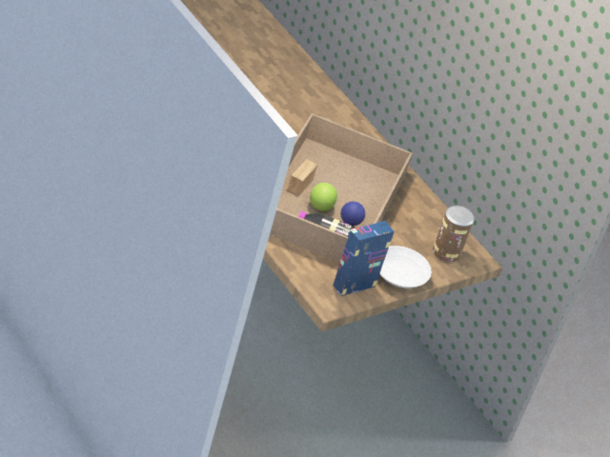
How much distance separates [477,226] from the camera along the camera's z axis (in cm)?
447.6

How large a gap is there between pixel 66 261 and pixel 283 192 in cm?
56.1

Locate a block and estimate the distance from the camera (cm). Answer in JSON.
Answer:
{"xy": [302, 177], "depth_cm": 397.1}

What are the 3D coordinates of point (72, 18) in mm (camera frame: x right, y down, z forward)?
(-511, -463, 3803)

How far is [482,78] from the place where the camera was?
14.189 feet

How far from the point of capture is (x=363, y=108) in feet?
15.686

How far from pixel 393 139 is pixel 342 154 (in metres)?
0.576

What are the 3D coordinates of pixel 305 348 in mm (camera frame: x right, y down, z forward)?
(1, 327, 4681)

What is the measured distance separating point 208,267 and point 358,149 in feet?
2.367

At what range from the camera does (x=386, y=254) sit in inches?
148.04

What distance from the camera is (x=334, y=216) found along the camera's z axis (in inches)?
156.24

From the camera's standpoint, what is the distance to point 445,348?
4717 mm

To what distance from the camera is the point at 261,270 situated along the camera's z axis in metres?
4.875

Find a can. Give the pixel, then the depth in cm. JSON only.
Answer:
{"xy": [453, 233], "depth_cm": 388.0}

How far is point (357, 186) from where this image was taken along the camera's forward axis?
13.355 ft

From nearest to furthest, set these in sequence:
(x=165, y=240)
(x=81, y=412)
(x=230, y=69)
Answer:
(x=230, y=69) < (x=165, y=240) < (x=81, y=412)

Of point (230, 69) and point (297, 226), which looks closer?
point (230, 69)

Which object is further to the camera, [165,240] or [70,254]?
[70,254]

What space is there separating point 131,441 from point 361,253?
2.535 feet
